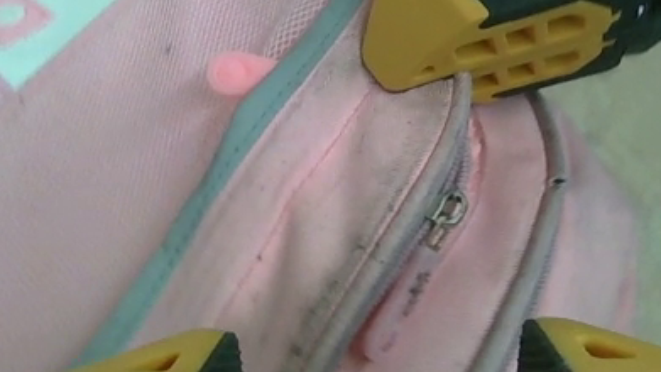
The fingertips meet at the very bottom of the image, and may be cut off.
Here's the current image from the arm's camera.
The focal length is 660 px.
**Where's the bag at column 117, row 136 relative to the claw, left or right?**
Left

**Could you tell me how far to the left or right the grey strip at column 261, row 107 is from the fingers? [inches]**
1.3 inches left

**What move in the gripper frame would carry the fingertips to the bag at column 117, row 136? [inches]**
3.4 inches left, 1.2 inches down, 4.8 inches forward

